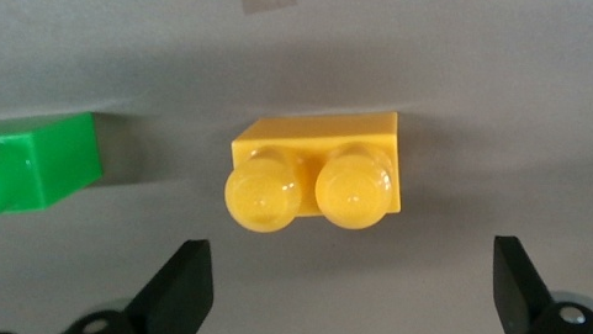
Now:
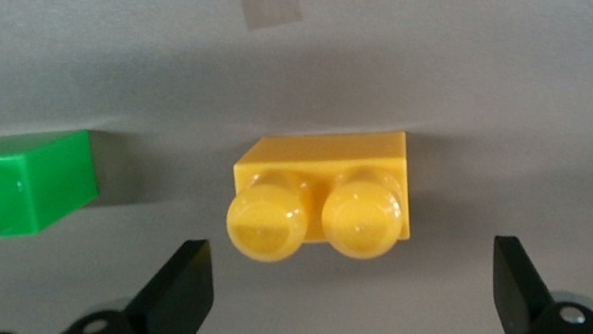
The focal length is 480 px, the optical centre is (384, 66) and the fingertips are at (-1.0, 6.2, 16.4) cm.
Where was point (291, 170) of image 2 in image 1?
[287, 147]
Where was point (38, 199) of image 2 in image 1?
[46, 176]
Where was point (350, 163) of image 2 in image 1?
[343, 140]
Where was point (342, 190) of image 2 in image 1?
[334, 164]
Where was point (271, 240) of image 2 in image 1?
[267, 211]
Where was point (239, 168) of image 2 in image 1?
[237, 144]
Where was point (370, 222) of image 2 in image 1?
[361, 193]
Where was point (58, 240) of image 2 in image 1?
[64, 218]
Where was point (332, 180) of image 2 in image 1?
[325, 155]
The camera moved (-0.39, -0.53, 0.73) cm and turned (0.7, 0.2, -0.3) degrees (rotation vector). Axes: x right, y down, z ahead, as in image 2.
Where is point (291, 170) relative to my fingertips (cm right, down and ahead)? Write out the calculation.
Match in image 1: (287, 147)
Lens distortion: small, but there's too little parallax to triangulate reliably
Depth ≈ 17.1 cm
Right of the camera = (x - centre x) * depth / focal length = (291 - 384) * 17.1 / 480 = -3.3 cm
Down from the camera = (y - centre y) * depth / focal length = (170 - 66) * 17.1 / 480 = 3.7 cm
From the fingertips = (right, down, depth) - fingertips = (-3.3, 3.7, 17.1) - (-1.0, 6.2, 16.4) = (-2.3, -2.5, 0.7) cm
Between the fingers? no
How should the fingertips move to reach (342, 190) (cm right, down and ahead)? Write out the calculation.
Match in image 1: (334, 164)
Lens distortion: small
Without the rotation = (334, 164) rotated by (-0.7, -0.2, 0.3) degrees = (332, 170)
Shift in y = 170 - 190 = -20 px
Pixels from centre = 170 - 66 = 104 px
Depth = (focal length * move down - pixels from centre * move ahead) / shift = (480 * (-0.53) - 104 * 0.73) / (-20) = (-254.4 - 75.92) / (-20) = -330.32 / (-20) = 16.5 cm
Right of the camera = (x - centre x) * depth / focal length = (342 - 384) * 16.5 / 480 = -1.4 cm
Down from the camera = (y - centre y) * depth / focal length = (190 - 66) * 16.5 / 480 = 4.3 cm
From the fingertips = (right, down, depth) - fingertips = (-1.4, 4.3, 16.5) - (-1.0, 6.2, 16.4) = (-0.4, -1.9, 0.1) cm
Between the fingers? no
